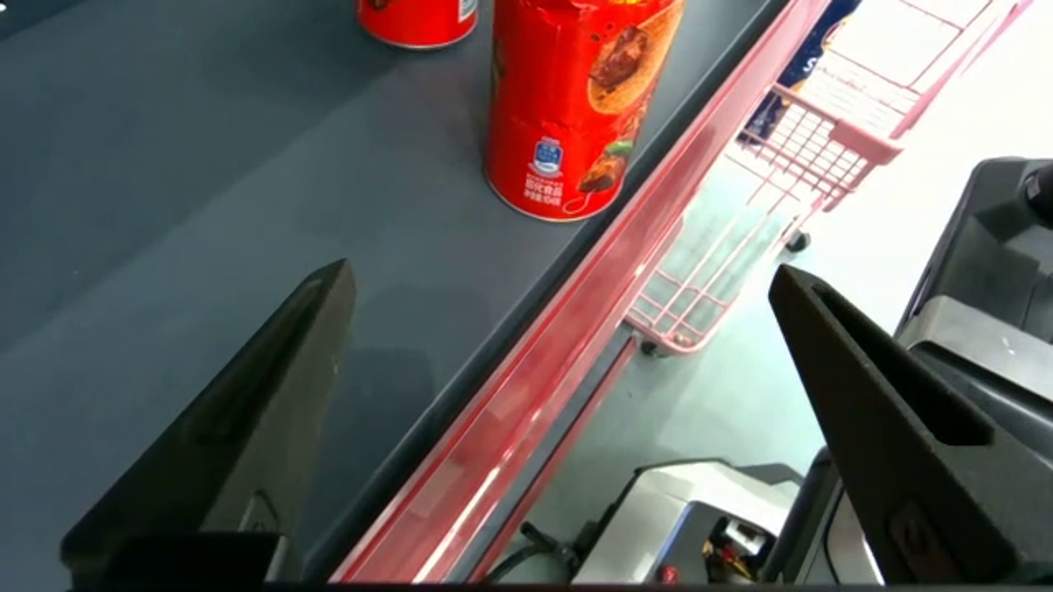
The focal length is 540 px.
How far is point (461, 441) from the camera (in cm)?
19.4
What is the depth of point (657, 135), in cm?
26.9
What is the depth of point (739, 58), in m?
0.308
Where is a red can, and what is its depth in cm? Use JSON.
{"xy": [579, 48], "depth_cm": 17.3}
